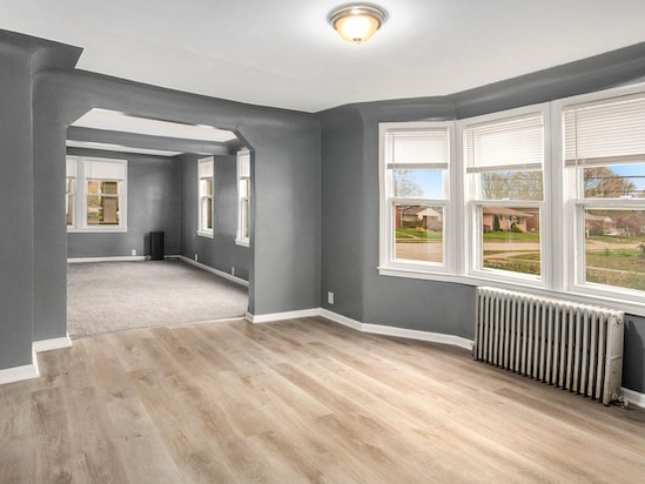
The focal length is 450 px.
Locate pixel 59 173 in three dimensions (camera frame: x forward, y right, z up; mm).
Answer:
(3970, -2350, 613)

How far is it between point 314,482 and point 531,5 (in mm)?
2773

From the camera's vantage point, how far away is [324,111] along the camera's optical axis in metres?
5.23

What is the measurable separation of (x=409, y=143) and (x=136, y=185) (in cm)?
792

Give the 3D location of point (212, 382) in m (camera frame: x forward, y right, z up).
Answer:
(3.46, -0.85, -1.08)

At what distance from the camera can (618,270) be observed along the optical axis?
3445mm

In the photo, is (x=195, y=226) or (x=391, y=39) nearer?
(x=391, y=39)

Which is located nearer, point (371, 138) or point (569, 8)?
point (569, 8)

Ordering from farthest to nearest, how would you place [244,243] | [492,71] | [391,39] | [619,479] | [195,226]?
1. [195,226]
2. [244,243]
3. [492,71]
4. [391,39]
5. [619,479]

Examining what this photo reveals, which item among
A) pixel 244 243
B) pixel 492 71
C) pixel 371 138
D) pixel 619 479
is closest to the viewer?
pixel 619 479

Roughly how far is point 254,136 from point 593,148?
3.34 m

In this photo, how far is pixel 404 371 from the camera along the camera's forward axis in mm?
3772

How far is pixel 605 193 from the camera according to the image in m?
3.46

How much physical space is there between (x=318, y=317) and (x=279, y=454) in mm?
3069

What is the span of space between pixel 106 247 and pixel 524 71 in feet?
31.3

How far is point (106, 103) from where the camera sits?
4.11 m

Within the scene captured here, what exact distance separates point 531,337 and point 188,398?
268cm

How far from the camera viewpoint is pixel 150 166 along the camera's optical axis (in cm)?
1074

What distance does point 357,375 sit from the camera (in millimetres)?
3682

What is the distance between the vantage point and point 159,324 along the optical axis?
5.07 meters

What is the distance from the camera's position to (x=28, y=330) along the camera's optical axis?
3.41 metres

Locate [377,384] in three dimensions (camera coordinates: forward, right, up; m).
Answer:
(3.49, 0.42, -1.10)

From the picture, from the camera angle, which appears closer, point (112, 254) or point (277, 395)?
point (277, 395)
